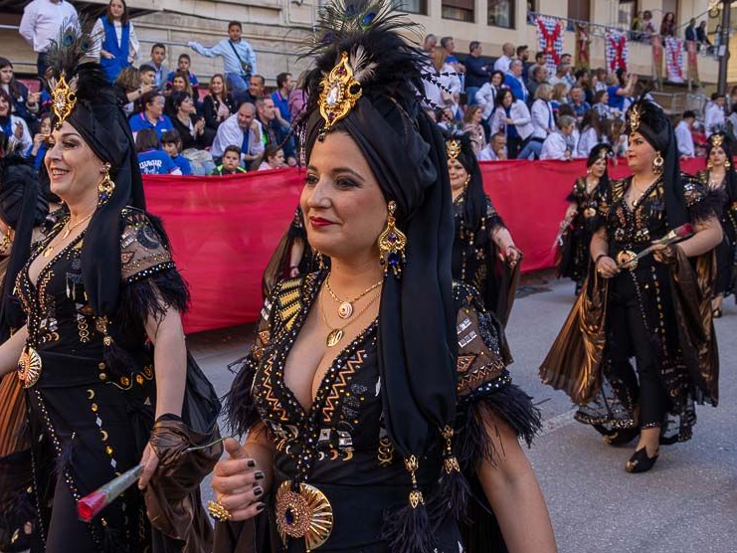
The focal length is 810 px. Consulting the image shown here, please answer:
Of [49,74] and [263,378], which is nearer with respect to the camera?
[263,378]

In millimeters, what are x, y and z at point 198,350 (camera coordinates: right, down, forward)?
(-1779, 775, 8335)

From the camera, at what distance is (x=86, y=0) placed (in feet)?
40.9

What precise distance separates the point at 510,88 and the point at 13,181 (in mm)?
11749

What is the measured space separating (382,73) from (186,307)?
4.33 feet

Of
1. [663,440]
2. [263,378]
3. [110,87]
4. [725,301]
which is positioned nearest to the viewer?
[263,378]

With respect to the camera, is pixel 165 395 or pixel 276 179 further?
pixel 276 179

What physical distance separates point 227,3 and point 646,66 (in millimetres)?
15244

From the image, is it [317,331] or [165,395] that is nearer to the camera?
[317,331]

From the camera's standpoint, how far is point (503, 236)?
5658mm

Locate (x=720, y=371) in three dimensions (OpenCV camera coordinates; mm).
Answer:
(3119, 844, 7343)

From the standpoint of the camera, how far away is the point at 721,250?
8.74m

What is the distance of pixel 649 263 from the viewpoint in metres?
5.18

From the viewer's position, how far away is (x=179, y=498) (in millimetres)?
2434

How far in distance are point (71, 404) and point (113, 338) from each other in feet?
0.91

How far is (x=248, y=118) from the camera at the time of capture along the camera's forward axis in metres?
10.4

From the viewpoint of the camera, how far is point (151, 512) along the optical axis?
2.43 meters

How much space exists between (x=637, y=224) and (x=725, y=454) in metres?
1.71

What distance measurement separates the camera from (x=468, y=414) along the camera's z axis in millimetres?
1898

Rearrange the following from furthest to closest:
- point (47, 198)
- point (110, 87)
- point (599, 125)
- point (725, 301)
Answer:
point (599, 125) → point (725, 301) → point (47, 198) → point (110, 87)

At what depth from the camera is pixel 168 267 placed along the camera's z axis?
2.85 meters

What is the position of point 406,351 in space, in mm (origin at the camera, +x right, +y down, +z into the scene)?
(83, 167, 1795)

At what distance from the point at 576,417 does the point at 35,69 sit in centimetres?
1033
